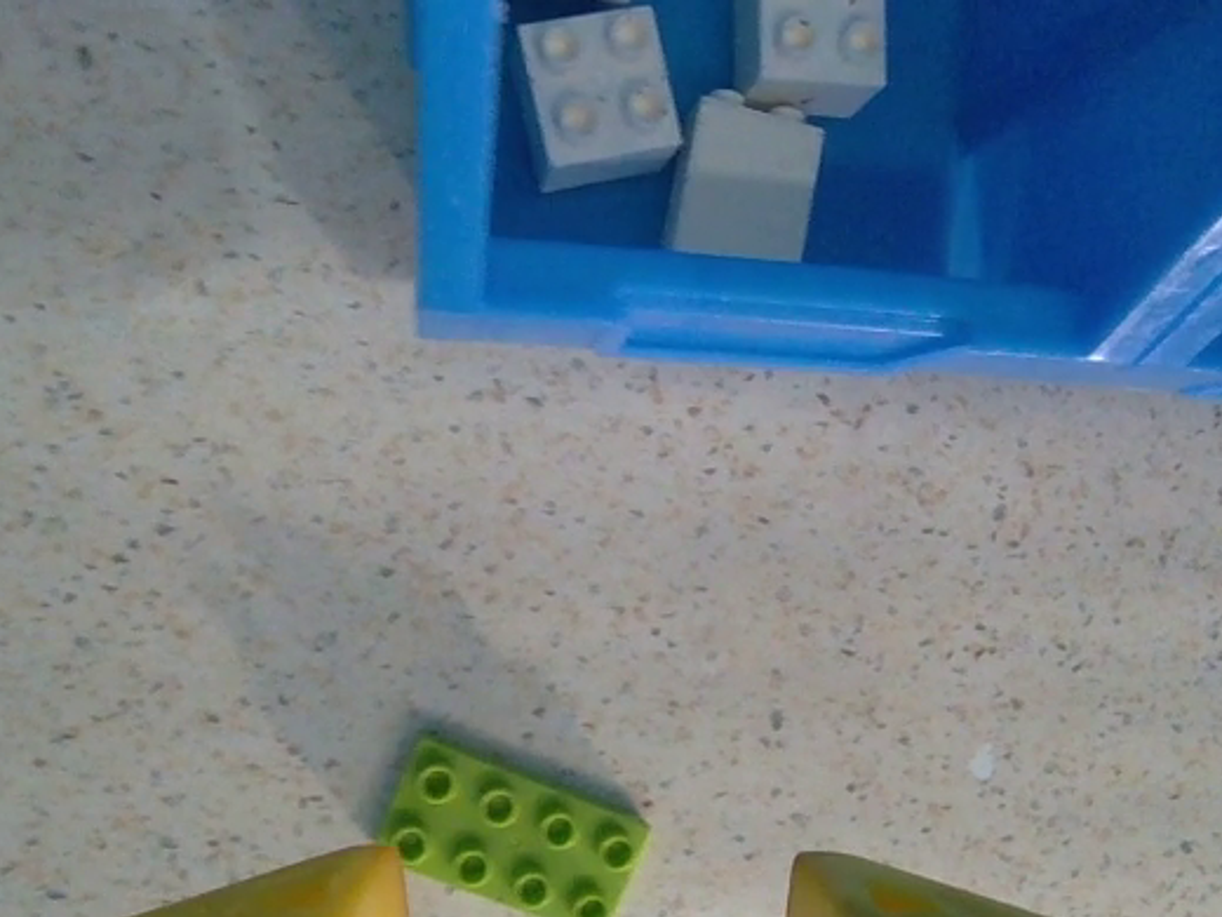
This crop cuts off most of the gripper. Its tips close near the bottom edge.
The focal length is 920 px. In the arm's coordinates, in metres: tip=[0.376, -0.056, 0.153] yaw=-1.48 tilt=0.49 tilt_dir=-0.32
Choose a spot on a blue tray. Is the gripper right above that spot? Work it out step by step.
Blue tray: pixel (1082, 186)
Spot straight below the gripper: (484, 684)
Error right in the image ≈ 0.116 m
Error up in the image ≈ 0.108 m
Image right, in the arm's axes = (cos(yaw), sin(yaw)) = (cos(-1.48), sin(-1.48)) = (0.091, -0.996)
Image up, in the arm's axes = (-sin(yaw), cos(yaw)) = (0.996, 0.091)
Move = error right * image right + error up * image up = 0.116 * (0.091, -0.996) + 0.108 * (0.996, 0.091) = (0.118, -0.106) m
Goal = tip + move = (0.376, -0.056) + (0.118, -0.106) = (0.494, -0.162) m
Distance to move = sqrt(0.118^2 + (-0.106)^2) = 0.159 m
Lined up (within 0.02 m)? 0.159 >= 0.02, so no
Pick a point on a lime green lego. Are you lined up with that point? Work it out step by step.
Lime green lego: pixel (475, 824)
Spot straight below the gripper: (484, 684)
Error right in the image ≈ -0.003 m
Error up in the image ≈ -0.033 m
Image right, in the arm's axes = (cos(yaw), sin(yaw)) = (cos(-1.48), sin(-1.48)) = (0.091, -0.996)
Image up, in the arm's axes = (-sin(yaw), cos(yaw)) = (0.996, 0.091)
Move = error right * image right + error up * image up = -0.003 * (0.091, -0.996) + (-0.033) * (0.996, 0.091) = (-0.033, 0.000) m
Goal = tip + move = (0.376, -0.056) + (-0.033, 0.000) = (0.343, -0.056) m
Distance to move = sqrt((-0.033)^2 + 0.000^2) = 0.033 m
Lined up (within 0.02 m)? 0.033 >= 0.02, so no
